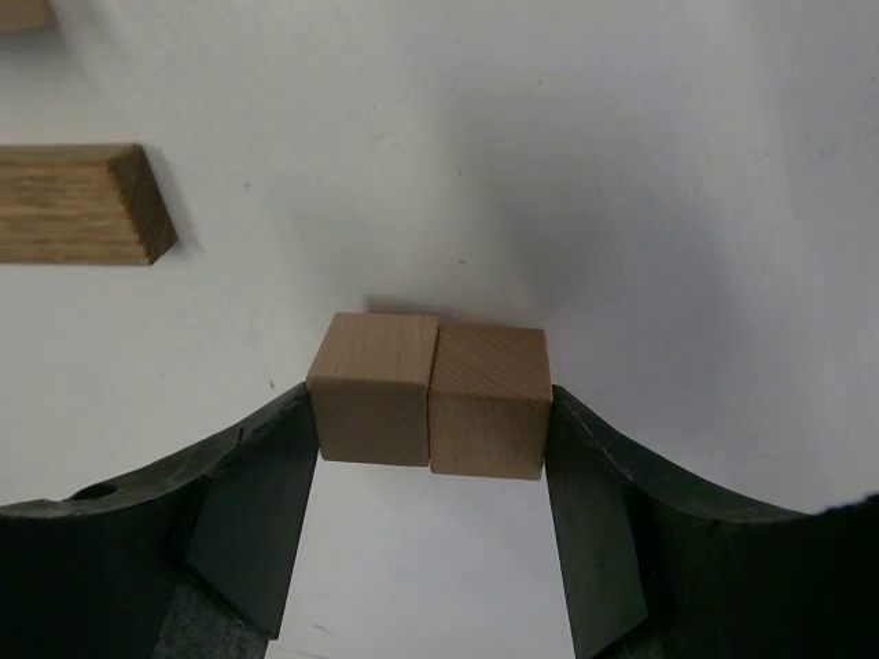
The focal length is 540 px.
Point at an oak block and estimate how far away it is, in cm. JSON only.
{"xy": [489, 383], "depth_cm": 13.5}
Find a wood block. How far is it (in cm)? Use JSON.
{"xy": [77, 205], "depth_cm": 14.3}
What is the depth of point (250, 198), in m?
0.152
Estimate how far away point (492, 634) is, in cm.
30.5
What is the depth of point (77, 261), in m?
0.155
